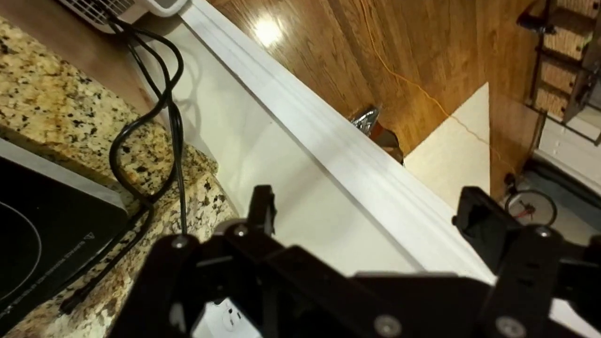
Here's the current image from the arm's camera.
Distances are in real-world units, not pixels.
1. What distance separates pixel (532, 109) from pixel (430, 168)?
Roughly 1.88 m.
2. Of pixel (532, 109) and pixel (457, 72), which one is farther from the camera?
Pixel (532, 109) is the more distant one.
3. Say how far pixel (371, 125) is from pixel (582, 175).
It comes to 3.83 m.
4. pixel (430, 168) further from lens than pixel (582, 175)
no
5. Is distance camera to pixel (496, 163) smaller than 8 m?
yes
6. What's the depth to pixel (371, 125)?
Approximately 2.54 m.
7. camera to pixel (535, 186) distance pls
The depth is 5.09 m.
